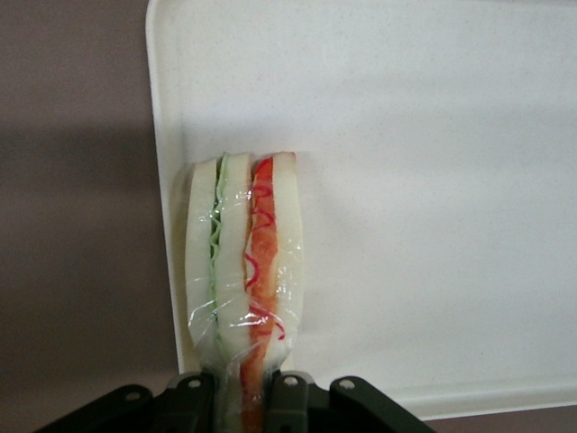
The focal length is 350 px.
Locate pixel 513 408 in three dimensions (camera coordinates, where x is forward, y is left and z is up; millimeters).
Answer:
(261, -167, -141)

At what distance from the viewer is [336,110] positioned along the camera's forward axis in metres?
0.178

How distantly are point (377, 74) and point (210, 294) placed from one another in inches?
5.22

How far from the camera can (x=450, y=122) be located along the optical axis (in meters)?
0.187

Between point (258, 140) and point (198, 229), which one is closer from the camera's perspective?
point (198, 229)

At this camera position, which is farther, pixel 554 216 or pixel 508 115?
pixel 554 216

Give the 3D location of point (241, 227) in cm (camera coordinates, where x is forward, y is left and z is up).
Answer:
(14.1, 2.0, -0.3)

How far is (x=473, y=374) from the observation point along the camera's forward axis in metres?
0.248

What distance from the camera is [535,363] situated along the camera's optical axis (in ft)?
0.828

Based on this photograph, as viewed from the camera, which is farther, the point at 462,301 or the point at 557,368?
the point at 557,368

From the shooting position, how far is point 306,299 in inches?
8.30

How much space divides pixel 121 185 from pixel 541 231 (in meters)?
0.248

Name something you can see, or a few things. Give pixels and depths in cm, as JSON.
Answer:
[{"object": "tray", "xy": [434, 179], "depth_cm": 19.7}, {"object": "sandwich", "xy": [242, 270], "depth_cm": 13.2}]

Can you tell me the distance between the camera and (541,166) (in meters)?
0.203

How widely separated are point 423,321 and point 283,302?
0.448 feet

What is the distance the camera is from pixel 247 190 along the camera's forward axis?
5.92 inches

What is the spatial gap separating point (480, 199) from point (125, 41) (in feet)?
0.672

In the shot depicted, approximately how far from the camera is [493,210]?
208mm
